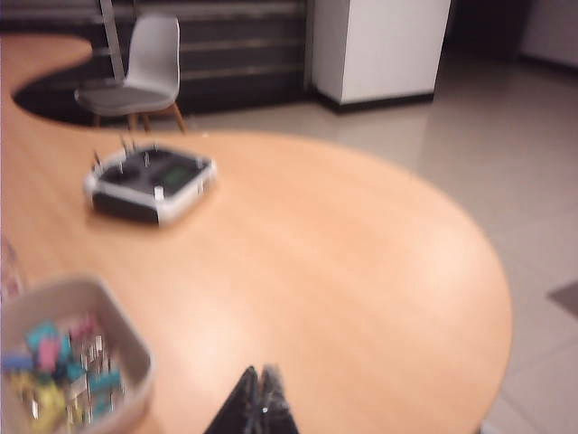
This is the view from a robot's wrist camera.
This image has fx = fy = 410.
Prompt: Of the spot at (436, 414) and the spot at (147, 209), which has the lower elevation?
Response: spot at (436, 414)

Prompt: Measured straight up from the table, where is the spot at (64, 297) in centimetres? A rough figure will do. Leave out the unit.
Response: 3

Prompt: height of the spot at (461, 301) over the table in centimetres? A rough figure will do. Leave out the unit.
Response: 0

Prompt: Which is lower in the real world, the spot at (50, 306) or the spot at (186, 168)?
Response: spot at (50, 306)

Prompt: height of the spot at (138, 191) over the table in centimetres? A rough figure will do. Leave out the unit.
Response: 4

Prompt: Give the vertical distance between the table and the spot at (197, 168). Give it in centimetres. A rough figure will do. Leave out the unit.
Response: 4

